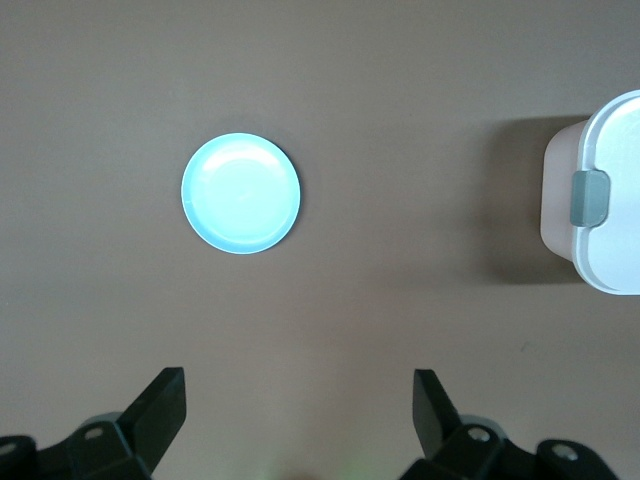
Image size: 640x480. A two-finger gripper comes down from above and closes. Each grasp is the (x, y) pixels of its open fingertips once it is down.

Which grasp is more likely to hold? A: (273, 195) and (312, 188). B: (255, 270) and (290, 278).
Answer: A

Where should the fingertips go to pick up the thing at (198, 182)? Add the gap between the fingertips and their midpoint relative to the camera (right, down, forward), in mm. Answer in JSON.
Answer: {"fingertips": [[226, 129], [233, 159]], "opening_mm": 45, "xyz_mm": [-142, -153, 593]}

